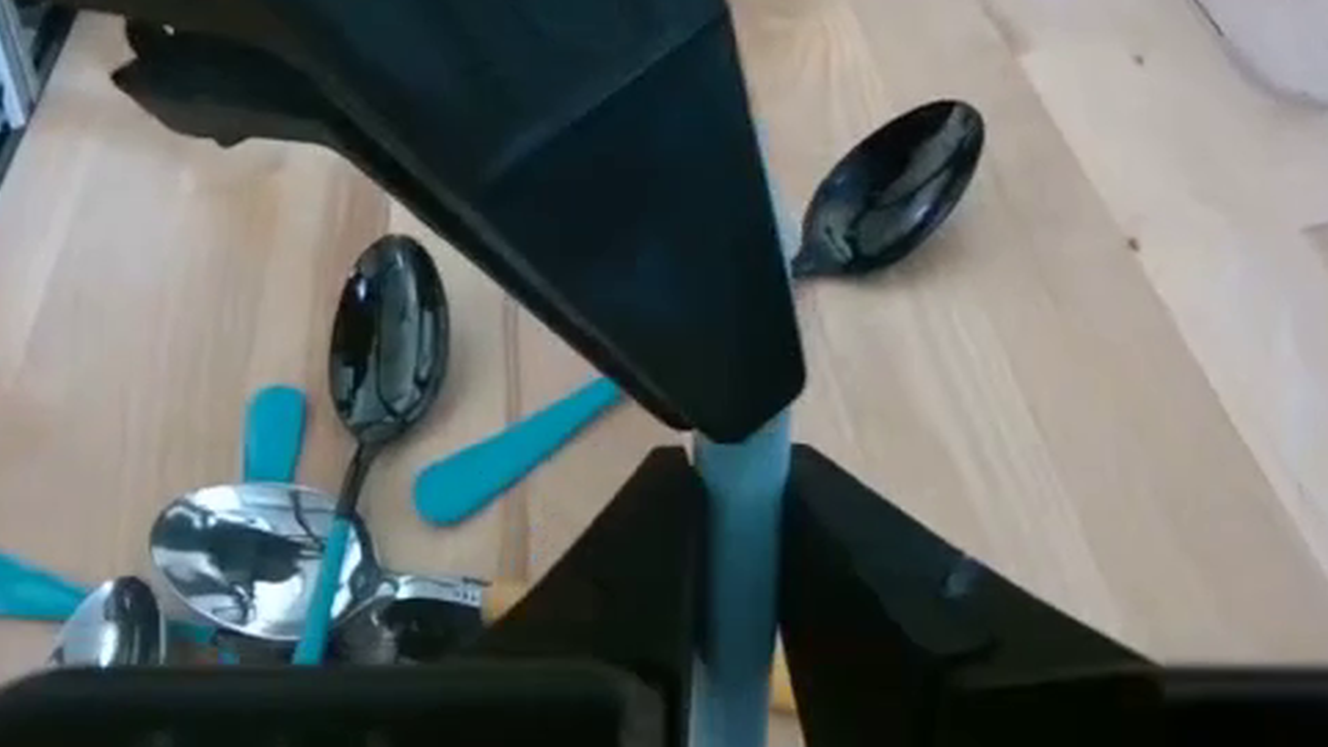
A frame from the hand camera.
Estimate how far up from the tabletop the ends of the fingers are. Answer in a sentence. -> The drop is 12.2 centimetres.
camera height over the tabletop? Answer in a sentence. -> The camera is at 22.2 centimetres.
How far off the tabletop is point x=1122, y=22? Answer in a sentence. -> Its height is 0.0 centimetres.
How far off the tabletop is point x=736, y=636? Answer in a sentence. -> Its height is 12.6 centimetres.
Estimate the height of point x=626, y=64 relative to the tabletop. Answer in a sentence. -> Its height is 17.4 centimetres.
